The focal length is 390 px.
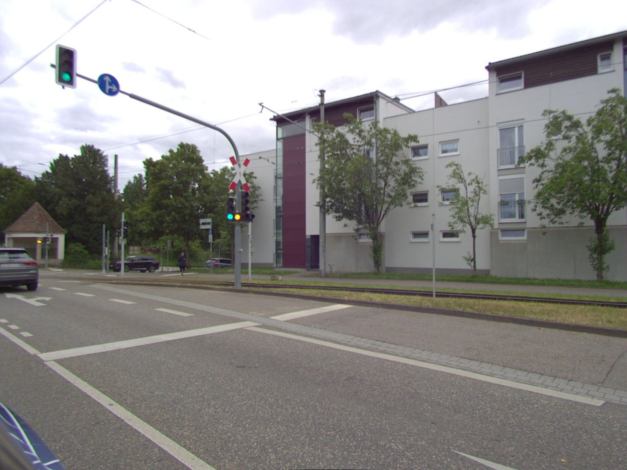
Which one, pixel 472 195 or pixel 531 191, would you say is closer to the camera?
pixel 531 191

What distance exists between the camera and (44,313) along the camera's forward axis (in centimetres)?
961

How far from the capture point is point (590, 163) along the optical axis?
52.8ft

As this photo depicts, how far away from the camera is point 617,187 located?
45.7 ft

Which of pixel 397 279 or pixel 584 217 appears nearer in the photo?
pixel 584 217

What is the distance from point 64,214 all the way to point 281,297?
36187 millimetres

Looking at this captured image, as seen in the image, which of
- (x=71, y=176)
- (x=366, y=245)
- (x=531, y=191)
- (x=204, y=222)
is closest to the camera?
(x=531, y=191)

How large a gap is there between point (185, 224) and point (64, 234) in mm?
15288

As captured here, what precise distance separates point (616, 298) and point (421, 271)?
11493 mm

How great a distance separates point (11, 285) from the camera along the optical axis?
1319 centimetres

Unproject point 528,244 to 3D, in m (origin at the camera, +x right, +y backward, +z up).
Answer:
(10.70, -18.97, -0.47)

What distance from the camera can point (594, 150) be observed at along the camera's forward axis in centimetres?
1406

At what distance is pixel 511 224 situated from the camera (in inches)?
769

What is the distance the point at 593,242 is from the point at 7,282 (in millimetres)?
23187

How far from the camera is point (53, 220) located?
44.1 metres

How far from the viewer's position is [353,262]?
2476 centimetres

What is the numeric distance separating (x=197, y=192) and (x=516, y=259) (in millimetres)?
23840

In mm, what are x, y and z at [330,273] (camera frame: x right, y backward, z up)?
(1129, -25290, -2398)

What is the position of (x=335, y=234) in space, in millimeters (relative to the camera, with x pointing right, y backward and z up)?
(1455, -25656, 59)

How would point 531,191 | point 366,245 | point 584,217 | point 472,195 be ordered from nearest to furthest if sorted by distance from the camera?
point 584,217 → point 531,191 → point 472,195 → point 366,245

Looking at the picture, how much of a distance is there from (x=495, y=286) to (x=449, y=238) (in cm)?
606

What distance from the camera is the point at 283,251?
28217 millimetres

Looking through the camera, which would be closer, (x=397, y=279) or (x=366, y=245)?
(x=397, y=279)
